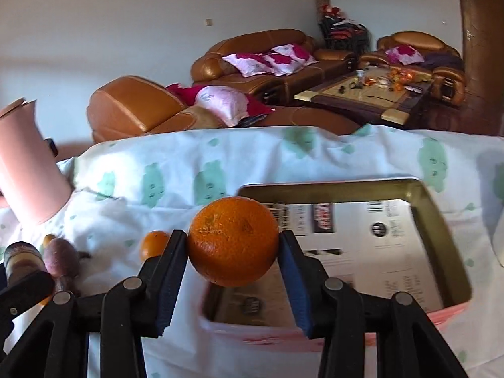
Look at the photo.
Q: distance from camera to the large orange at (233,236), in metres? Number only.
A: 0.105
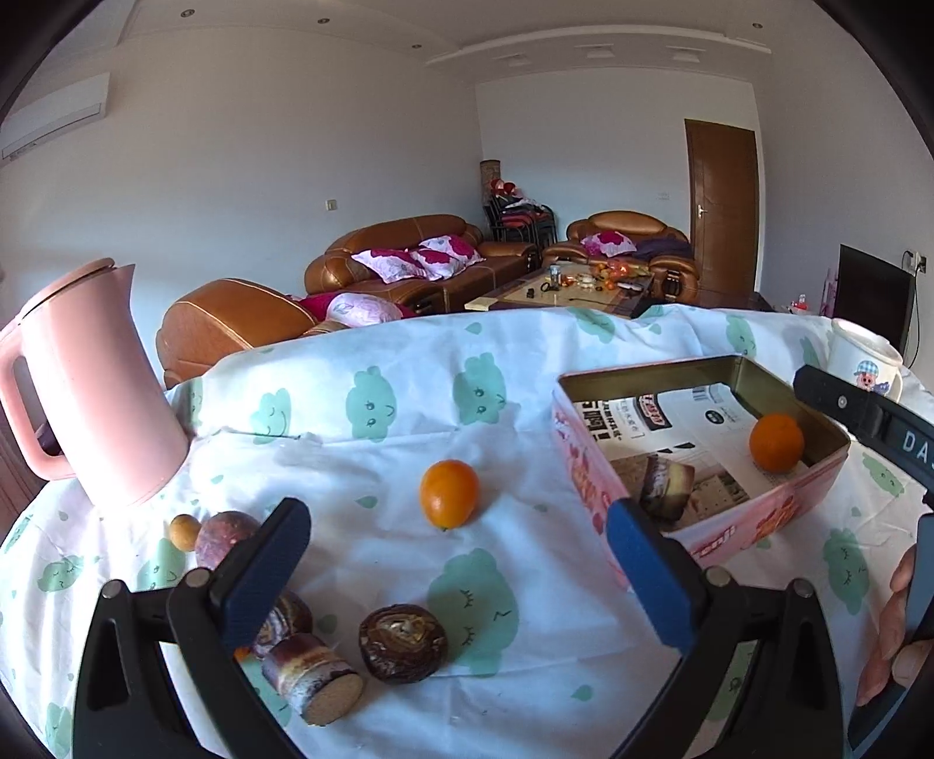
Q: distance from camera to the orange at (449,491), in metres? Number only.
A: 0.191
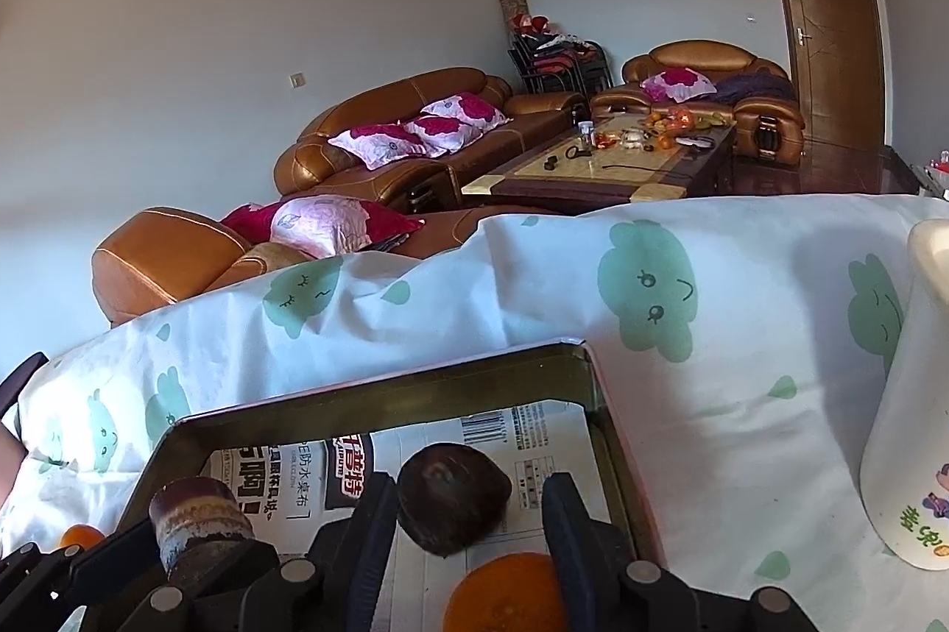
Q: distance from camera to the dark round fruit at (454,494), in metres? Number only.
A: 0.148
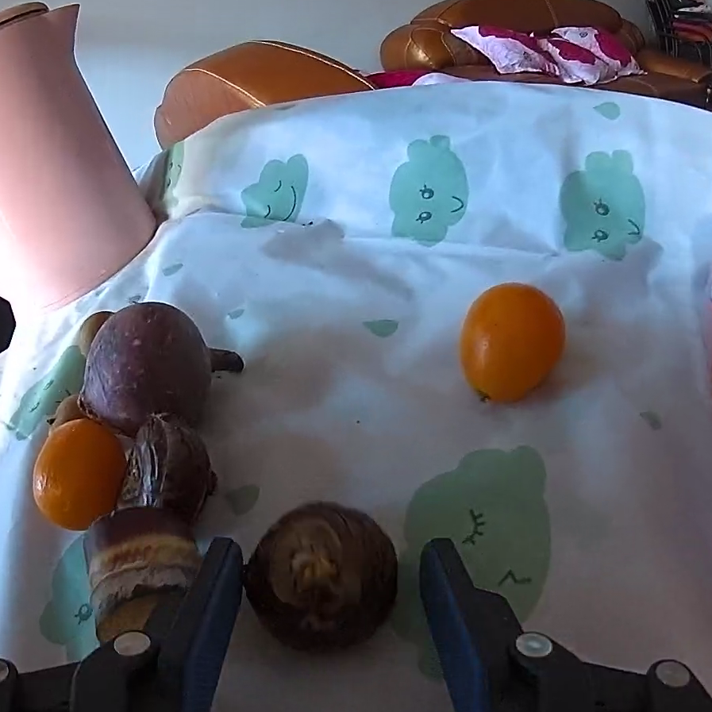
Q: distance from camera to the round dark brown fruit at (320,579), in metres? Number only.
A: 0.104
